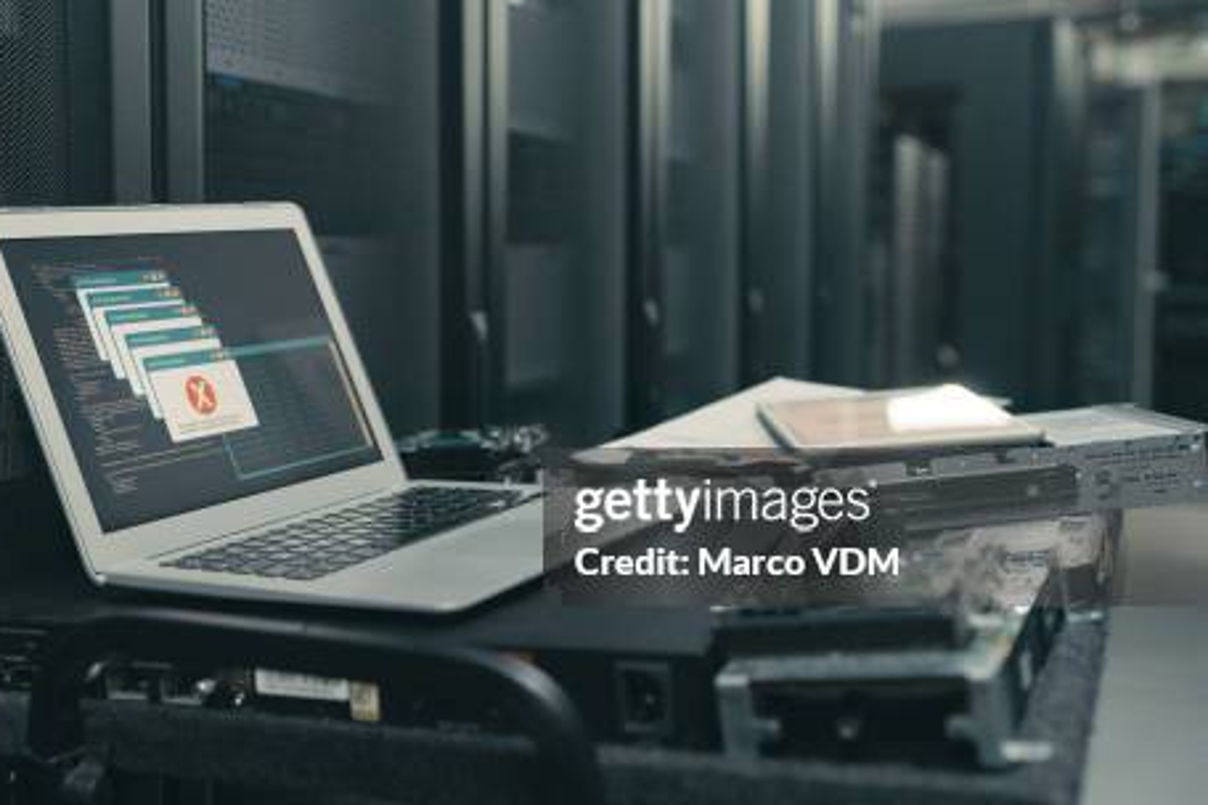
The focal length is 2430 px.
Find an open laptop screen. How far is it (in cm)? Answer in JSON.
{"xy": [189, 366], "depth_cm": 147.2}
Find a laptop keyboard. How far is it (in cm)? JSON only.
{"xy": [351, 533], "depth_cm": 142.1}
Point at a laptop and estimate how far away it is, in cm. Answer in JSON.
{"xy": [229, 417], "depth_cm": 148.9}
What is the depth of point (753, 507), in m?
1.375
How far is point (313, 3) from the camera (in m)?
1.918
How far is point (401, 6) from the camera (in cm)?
209.3
